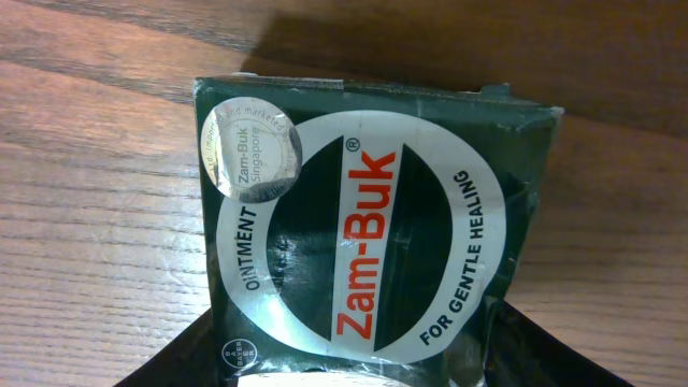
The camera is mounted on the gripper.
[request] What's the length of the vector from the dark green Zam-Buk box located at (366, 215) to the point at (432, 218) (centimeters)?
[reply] 1.3
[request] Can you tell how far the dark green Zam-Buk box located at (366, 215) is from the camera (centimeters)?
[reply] 6.5
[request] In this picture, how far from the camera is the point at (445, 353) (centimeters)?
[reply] 7.5
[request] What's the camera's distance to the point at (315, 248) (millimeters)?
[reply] 67
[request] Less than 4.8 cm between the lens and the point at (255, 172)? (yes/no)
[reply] No
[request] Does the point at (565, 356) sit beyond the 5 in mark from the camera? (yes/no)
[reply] No
